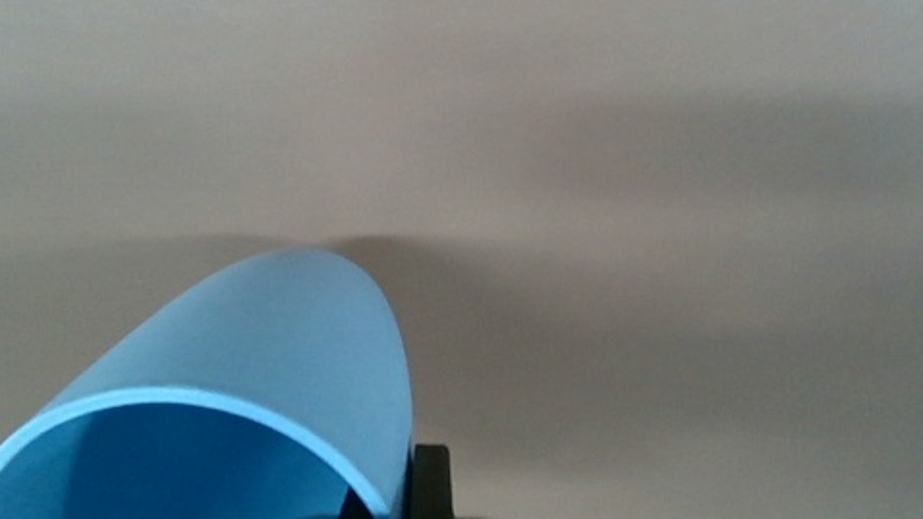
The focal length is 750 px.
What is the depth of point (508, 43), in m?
0.224
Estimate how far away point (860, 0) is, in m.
0.218
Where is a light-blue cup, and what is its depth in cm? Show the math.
Pixel: (255, 400)
Opposite edges: (21, 428), (407, 469)
Span in pixels = √((407 − 21)² + (469 − 428)²) = 388 px
Physical span ≈ 6.5 cm
Distance from the camera = focal length × physical span / span in pixels = 750 × 6.5 / 388 = 12.6 cm
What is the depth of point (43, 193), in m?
0.240
